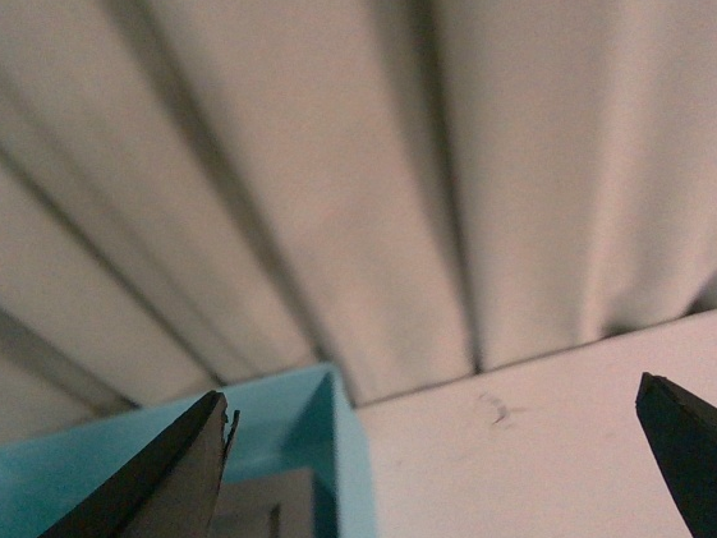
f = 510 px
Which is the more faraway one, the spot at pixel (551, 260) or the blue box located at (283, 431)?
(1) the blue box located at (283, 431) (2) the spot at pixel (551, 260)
1
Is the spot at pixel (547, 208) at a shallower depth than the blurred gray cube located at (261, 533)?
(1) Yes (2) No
1
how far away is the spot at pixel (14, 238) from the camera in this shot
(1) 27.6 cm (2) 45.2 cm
1
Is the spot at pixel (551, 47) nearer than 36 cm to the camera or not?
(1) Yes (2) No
1
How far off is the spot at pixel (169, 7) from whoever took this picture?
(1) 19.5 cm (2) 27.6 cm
1
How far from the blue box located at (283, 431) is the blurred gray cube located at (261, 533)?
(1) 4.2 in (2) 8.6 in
1
